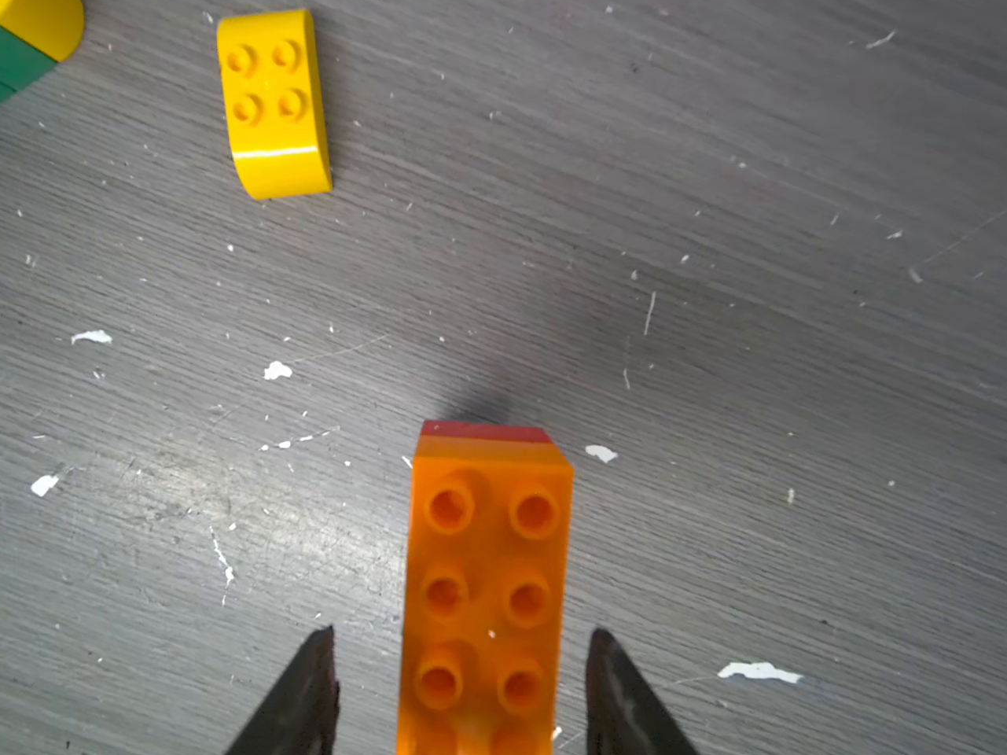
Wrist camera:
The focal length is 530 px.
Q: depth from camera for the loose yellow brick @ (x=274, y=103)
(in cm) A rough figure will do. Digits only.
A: 19
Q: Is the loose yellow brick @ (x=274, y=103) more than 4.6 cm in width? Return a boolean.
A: False
